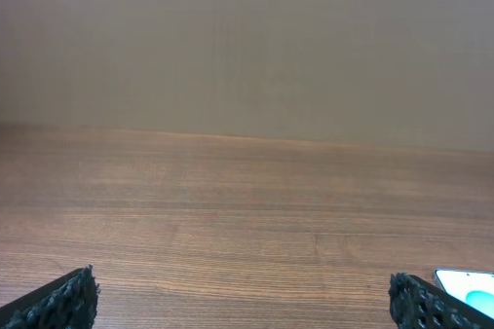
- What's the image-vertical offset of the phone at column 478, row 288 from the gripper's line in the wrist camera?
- 16.7 centimeters down
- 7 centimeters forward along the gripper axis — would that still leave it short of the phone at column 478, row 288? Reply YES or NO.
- YES
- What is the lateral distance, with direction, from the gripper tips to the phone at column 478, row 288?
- 22.9 centimeters right
